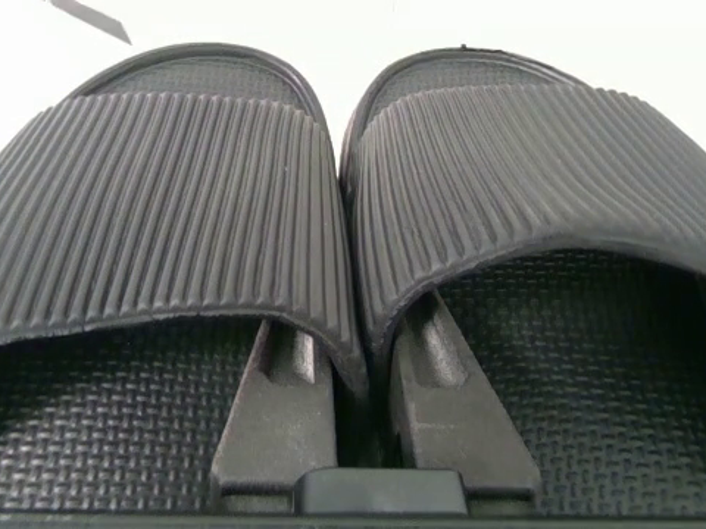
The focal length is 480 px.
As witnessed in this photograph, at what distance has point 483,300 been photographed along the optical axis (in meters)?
0.110

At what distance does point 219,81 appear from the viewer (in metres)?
0.139

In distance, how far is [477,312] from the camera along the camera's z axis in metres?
0.109

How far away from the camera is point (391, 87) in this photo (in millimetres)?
153

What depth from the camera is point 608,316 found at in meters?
0.111

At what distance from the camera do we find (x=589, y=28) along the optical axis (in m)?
0.326

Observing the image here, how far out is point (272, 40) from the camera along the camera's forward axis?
1.184 ft

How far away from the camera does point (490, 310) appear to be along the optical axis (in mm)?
109

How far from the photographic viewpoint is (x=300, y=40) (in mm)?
348
